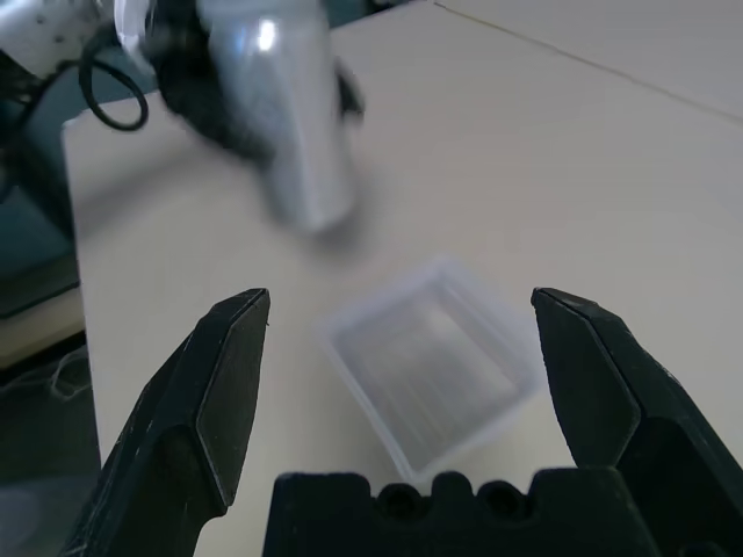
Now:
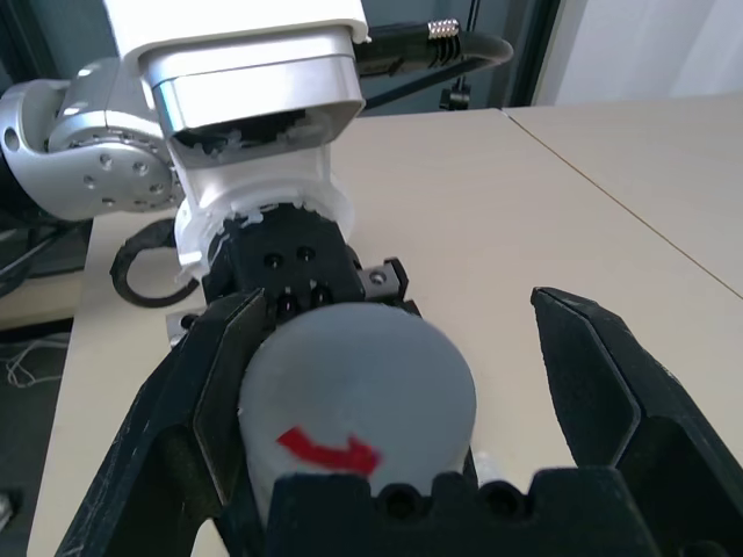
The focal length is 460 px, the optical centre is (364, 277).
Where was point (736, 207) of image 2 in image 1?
[659, 25]
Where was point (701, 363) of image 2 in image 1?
[635, 157]
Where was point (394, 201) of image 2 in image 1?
hidden
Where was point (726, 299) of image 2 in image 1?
[653, 103]
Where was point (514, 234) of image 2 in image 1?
[455, 103]
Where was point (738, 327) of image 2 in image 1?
[666, 121]
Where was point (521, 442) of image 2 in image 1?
[486, 253]
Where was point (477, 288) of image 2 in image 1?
[428, 153]
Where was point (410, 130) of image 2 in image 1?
[343, 45]
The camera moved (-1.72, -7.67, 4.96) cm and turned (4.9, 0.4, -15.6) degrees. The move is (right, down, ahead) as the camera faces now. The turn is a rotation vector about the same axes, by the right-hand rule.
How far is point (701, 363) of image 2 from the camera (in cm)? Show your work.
In image 1: (635, 157)
Lens distortion: small
With the camera's turn undone = (635, 157) rotated by (-4.9, -0.4, 15.6) degrees = (644, 273)
Shift in y = 273 - 363 = -90 px
Pixels from centre = 273 - 277 = -4 px
Depth = (focal length * move down - pixels from centre * move ahead) / shift = (460 * (-7.67) - (-4) * 4.96) / (-90) = (-3528.2 - (-19.84)) / (-90) = -3508.36 / (-90) = 39.0 cm
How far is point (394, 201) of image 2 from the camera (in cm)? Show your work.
In image 1: hidden, so can't triangulate
Estimated depth ≈ 55.3 cm
